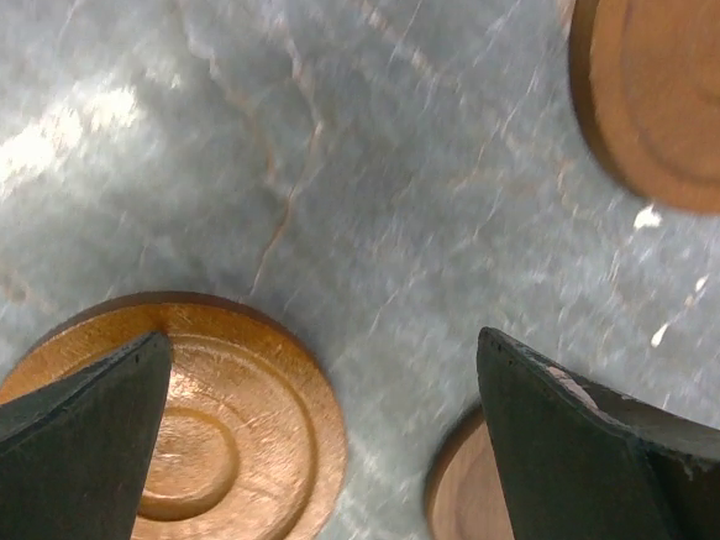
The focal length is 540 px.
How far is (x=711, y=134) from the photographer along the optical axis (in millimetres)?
178

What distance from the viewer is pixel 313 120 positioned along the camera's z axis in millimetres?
151

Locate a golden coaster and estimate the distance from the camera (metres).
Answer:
(216, 436), 0.162 metres

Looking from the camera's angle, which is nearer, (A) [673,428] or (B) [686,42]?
(A) [673,428]

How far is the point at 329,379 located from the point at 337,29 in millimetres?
106

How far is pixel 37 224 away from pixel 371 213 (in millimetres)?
94

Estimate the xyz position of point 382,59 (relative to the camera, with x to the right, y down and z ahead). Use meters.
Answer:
(0.006, -0.059, 0.152)

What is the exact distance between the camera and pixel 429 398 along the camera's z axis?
188 millimetres

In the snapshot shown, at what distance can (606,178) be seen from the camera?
182 millimetres

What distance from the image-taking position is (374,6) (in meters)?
0.148

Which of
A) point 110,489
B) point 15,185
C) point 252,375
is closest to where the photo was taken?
point 110,489

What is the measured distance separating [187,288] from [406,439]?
0.094 m

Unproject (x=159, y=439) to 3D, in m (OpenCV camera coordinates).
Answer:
(-0.061, 0.052, 0.158)

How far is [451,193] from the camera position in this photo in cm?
16.9

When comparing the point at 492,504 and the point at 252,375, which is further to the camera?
the point at 492,504

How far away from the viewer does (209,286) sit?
0.512 feet

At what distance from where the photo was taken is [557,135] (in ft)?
0.567

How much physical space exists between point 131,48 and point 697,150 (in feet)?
0.571
